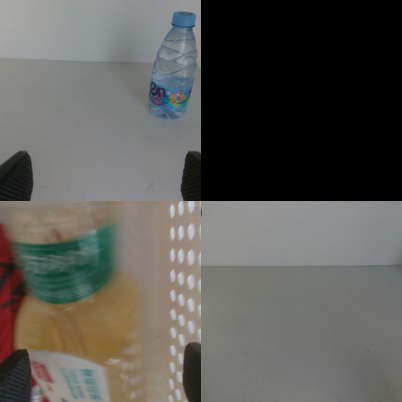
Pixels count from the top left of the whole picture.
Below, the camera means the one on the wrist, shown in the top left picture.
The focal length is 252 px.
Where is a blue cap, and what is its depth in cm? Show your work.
Position in the image: (183, 18)
Endpoints: (172, 18), (195, 20)
Size in the image = sqrt((195 - 172)**2 + (20 - 18)**2) = 23 px
True size ~ 3.0 cm
Distance = focal length * true size / size in the image = 252 * 3.0 / 23 = 32.9 cm
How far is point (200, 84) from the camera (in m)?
0.551
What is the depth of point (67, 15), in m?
0.577
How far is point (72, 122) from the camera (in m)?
0.422
